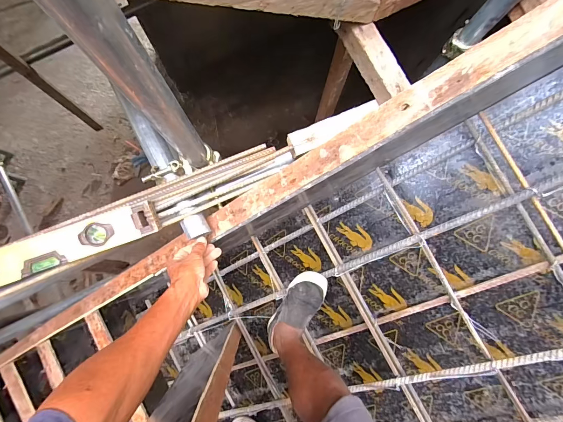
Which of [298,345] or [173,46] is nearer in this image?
[298,345]

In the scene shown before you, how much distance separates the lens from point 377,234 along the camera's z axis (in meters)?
0.825

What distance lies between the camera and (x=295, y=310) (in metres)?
0.786

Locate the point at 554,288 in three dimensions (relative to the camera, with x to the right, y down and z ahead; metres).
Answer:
(0.606, 0.172, 0.665)

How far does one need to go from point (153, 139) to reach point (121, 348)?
0.377m

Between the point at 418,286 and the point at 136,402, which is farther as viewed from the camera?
the point at 418,286

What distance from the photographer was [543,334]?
0.692 meters

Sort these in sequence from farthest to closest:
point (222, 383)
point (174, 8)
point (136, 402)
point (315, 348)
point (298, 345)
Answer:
1. point (174, 8)
2. point (315, 348)
3. point (298, 345)
4. point (222, 383)
5. point (136, 402)

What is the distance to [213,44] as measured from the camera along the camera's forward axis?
189.4 cm

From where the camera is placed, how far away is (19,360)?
1.247 meters

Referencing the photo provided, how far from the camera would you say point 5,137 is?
6.752ft

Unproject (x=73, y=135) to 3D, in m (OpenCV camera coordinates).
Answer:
(-1.500, -0.546, 2.158)

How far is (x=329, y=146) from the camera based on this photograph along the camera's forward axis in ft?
1.614

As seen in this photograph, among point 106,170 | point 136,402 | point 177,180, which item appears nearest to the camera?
point 136,402

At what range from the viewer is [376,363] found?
0.881 meters

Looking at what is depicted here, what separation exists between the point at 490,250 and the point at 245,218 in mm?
585

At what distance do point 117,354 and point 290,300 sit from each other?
1.598 feet

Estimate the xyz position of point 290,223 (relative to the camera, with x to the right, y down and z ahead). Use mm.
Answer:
(29, 39, 942)

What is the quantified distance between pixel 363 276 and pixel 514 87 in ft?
1.851

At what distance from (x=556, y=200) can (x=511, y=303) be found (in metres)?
0.255

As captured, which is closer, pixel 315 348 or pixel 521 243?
pixel 521 243

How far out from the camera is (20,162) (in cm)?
212.7

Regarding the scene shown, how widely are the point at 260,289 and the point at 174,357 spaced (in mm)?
549
